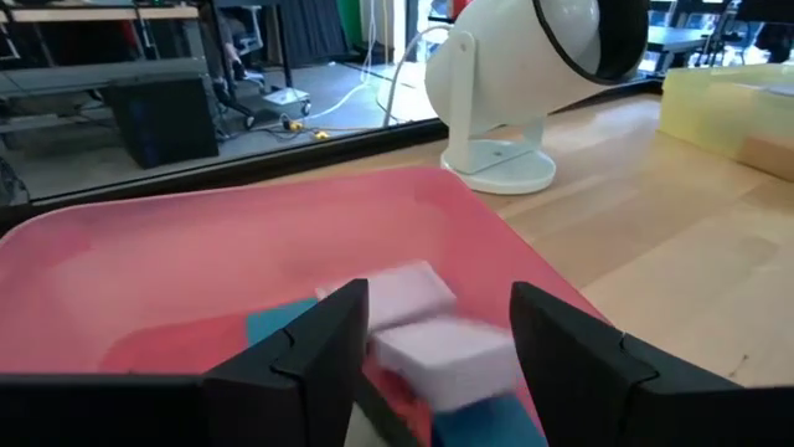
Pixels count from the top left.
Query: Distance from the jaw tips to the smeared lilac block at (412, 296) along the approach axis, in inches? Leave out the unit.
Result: 2.0
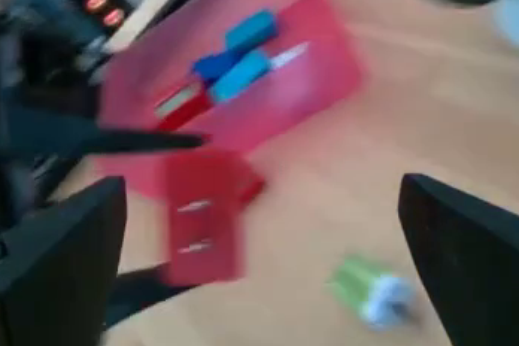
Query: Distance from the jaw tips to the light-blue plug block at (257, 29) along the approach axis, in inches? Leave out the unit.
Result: 16.5
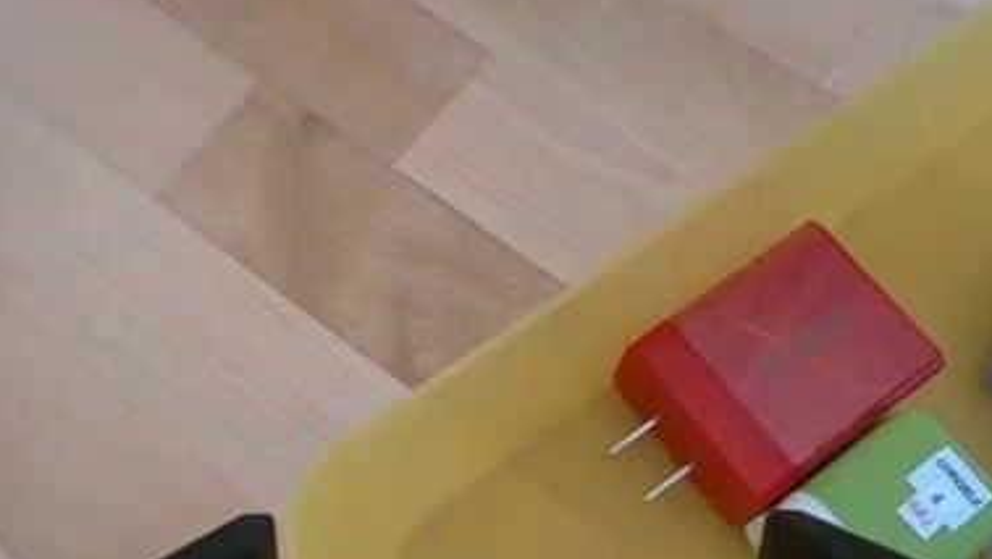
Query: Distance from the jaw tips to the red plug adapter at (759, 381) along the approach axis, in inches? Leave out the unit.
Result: 3.1
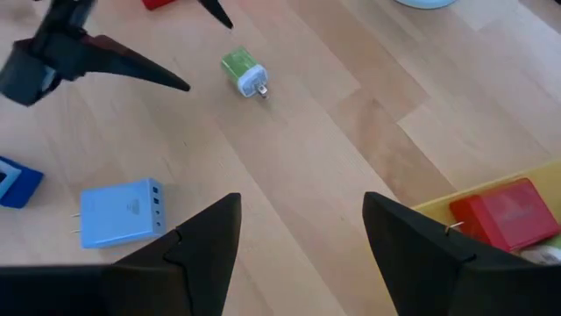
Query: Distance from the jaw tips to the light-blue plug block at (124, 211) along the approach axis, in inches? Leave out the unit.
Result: 3.8
